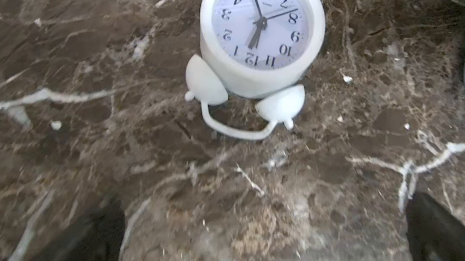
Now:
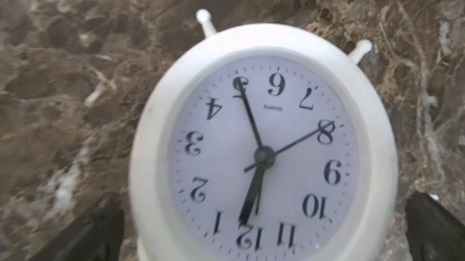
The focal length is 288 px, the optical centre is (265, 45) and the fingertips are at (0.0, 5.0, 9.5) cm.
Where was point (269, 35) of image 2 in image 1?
out of view
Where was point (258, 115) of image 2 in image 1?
[260, 4]
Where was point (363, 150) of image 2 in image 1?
[310, 24]
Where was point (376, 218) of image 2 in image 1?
[313, 53]
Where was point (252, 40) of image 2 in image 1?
out of view
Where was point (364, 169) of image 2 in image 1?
[309, 36]
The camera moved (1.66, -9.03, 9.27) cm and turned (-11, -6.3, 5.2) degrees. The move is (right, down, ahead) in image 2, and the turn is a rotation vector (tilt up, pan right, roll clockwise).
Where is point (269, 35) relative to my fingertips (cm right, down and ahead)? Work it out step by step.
In image 1: out of view, so can't triangulate
Depth ~ 10.1 cm
Right of the camera = (x - centre x) * depth / focal length = (269 - 265) * 10.1 / 288 = 0.1 cm
Down from the camera = (y - centre y) * depth / focal length = (35 - 45) * 10.1 / 288 = -0.4 cm
From the fingertips = (right, down, depth) - fingertips = (0.1, -0.4, 10.1) - (0.0, 5.0, 9.5) = (0.1, -5.4, 0.6) cm
Would the fingertips close on that exact spot? no
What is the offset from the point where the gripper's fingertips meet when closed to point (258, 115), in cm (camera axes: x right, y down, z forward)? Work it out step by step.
In image 1: (260, 4)
Lens distortion: small
With the camera's turn undone = (260, 4) rotated by (11, 6.3, -5.2) degrees = (286, -56)
Disparity in y = -56 - 115 = -171 px
Pixels from centre = -56 - 45 = -101 px
Depth = (focal length * move down - pixels from centre * move ahead) / disparity = (288 * (-9.03) - (-101) * 9.27) / (-171) = (-2600.64 - (-936.27)) / (-171) = -1664.37 / (-171) = 9.7 cm
Right of the camera ~ -0.2 cm
Down from the camera ~ 2.2 cm
From the fingertips = (right, down, depth) - fingertips = (-0.2, 2.2, 9.7) - (0.0, 5.0, 9.5) = (-0.2, -2.8, 0.2) cm
Would the fingertips close on that exact spot? no
